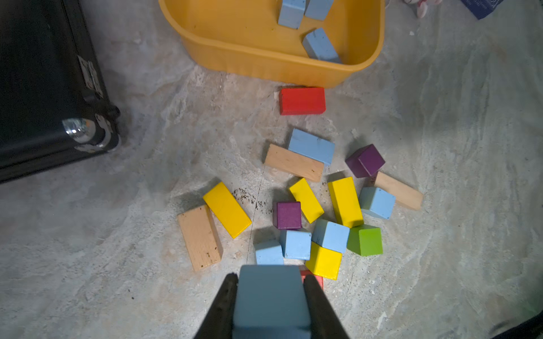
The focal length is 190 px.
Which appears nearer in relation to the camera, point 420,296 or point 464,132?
point 420,296

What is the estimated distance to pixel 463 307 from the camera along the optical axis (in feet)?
0.915

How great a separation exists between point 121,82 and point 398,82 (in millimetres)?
389

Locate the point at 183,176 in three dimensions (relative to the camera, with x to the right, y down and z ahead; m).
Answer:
(-0.105, 0.005, 0.234)

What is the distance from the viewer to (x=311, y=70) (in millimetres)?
214

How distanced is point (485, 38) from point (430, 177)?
266 mm

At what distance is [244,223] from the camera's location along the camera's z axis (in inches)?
8.91

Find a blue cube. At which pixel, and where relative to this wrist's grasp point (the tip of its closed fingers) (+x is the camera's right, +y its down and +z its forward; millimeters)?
(271, 299), offset (1, -1, -17)

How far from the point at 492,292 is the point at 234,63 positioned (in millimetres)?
484

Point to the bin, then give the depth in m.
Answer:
(264, 63), 0.212 m

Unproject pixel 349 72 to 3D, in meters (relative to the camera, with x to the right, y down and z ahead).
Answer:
(0.095, -0.110, 0.223)

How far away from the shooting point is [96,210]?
217 millimetres

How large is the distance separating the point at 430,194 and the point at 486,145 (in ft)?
0.446

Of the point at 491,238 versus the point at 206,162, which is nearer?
the point at 206,162

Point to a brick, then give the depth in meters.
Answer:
[311, 146], 0.248 meters

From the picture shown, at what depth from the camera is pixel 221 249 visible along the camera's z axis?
0.221 metres

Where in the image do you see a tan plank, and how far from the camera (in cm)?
(293, 162), 24.3 cm

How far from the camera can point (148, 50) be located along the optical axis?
0.241m

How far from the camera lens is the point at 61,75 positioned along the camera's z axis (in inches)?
6.49

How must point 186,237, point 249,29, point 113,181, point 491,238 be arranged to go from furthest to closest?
point 491,238 → point 249,29 → point 113,181 → point 186,237

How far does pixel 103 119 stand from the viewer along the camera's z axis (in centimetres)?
19.2
